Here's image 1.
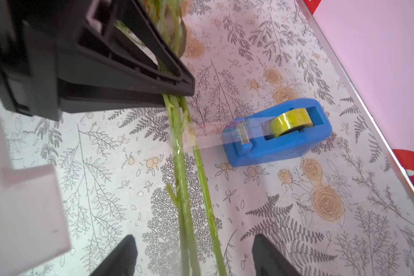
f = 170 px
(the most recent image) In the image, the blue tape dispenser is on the right.
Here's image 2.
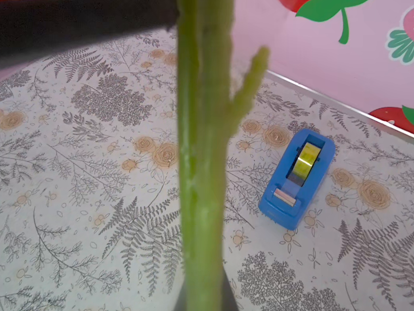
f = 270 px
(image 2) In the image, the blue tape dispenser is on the right.
